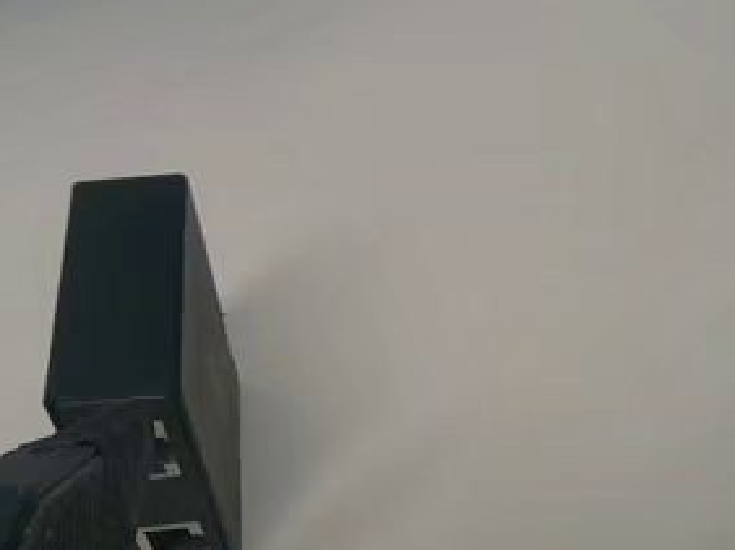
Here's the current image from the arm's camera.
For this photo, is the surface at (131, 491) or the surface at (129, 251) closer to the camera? The surface at (131, 491)
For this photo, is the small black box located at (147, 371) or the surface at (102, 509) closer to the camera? The surface at (102, 509)
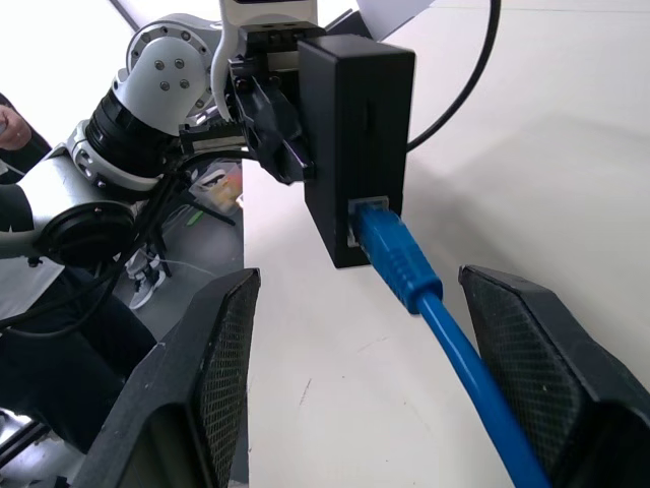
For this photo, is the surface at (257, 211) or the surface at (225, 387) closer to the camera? The surface at (225, 387)
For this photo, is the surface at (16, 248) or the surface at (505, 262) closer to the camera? The surface at (505, 262)
